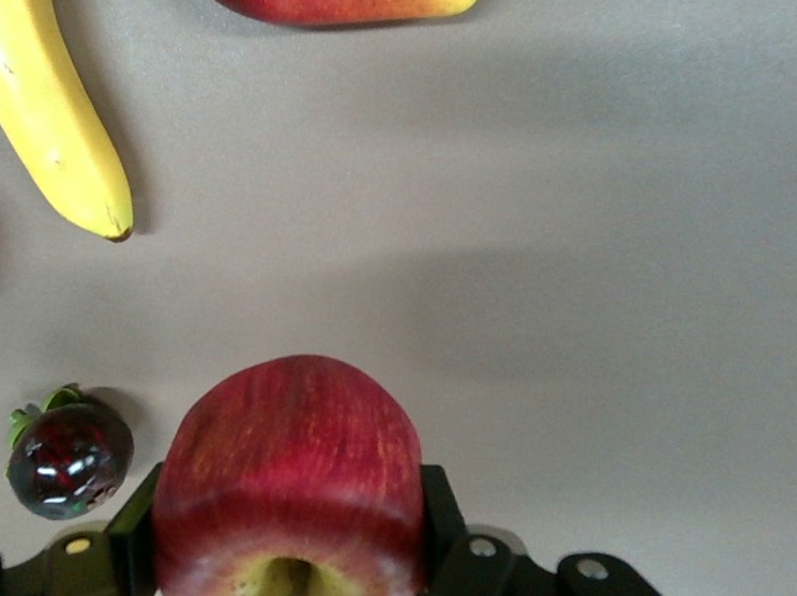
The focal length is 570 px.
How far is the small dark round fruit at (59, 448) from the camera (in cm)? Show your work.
True size: about 5.4 cm
Endpoints: (32, 421), (108, 497)
Size in pixels = sqrt((108 - 32)^2 + (497 - 421)^2) = 107 px
Distance = focal length * true size / size in pixels = 570 * 5.4 / 107 = 28.8 cm
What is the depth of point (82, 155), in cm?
23.8
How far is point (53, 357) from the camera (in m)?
0.311
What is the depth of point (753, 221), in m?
0.271
